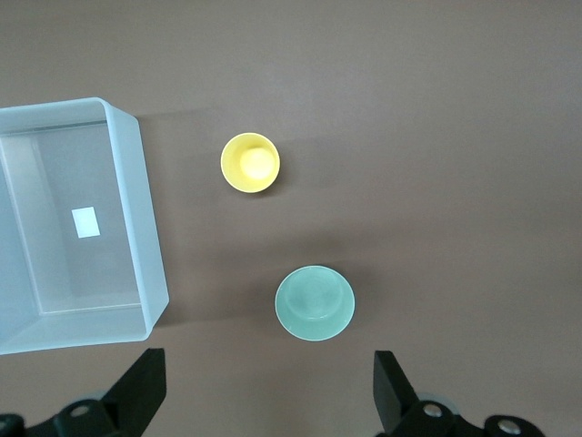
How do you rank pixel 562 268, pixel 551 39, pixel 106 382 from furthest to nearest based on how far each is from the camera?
pixel 106 382
pixel 562 268
pixel 551 39

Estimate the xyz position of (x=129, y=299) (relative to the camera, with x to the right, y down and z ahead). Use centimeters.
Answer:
(-27.1, 12.6, 57.8)

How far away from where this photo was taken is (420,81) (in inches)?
20.20

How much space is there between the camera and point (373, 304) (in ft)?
1.89

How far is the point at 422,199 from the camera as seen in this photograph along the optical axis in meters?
0.54

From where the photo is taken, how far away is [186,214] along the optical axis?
1.811 feet

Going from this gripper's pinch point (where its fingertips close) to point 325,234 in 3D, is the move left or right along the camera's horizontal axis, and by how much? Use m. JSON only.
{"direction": "right", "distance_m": 0.059}

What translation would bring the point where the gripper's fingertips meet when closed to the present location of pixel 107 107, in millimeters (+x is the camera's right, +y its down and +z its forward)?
(-217, -202, 263)

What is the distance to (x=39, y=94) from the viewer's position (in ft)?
1.71

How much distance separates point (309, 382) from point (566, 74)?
62.1cm

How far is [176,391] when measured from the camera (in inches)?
23.88

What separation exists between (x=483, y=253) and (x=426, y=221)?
10.8 centimetres

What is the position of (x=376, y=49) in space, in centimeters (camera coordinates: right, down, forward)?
(12.0, -24.9, 50.6)

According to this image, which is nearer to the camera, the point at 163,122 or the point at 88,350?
the point at 163,122

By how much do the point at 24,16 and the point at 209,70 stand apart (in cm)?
27.2

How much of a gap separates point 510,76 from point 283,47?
0.34m

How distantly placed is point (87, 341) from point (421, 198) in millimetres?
527

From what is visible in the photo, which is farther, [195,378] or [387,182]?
[195,378]

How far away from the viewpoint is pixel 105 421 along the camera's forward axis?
98 millimetres

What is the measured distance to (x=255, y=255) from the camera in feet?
1.85

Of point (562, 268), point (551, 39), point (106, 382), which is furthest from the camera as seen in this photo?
point (106, 382)

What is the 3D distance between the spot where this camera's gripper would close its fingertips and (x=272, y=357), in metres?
0.46

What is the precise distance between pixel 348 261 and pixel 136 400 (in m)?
0.46

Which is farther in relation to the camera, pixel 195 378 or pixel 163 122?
pixel 195 378

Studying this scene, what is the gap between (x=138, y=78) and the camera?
1.694ft

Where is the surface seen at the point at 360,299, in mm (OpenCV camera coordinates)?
(109, 125, 574)

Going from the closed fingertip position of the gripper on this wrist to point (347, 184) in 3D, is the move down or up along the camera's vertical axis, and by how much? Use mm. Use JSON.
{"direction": "up", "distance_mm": 121}
